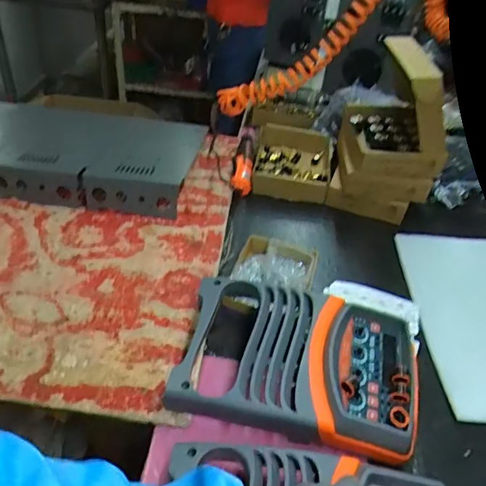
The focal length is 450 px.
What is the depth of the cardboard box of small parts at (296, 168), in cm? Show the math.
Edges: (254, 162), (330, 174)
Physical size ≈ 19.0 cm
Size in pixels = √((330 − 254)² + (174 − 162)²) = 77 px
Distance from the camera = focal length × physical size ÷ size in pixels = 450 × 19.0 ÷ 77 = 111.0 cm
